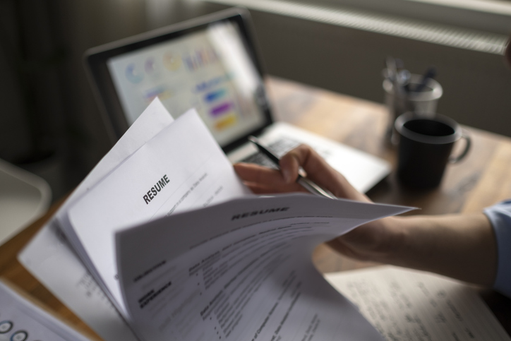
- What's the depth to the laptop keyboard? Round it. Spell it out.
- eighty centimetres
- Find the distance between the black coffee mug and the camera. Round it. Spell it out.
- seventy centimetres
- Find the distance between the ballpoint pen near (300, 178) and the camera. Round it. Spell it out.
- fifty-six centimetres
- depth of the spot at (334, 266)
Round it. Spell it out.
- sixty centimetres
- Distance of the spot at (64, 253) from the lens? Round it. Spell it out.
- thirty-nine centimetres
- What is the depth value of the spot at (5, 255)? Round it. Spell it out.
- sixty-one centimetres
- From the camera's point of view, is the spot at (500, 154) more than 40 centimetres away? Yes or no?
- yes
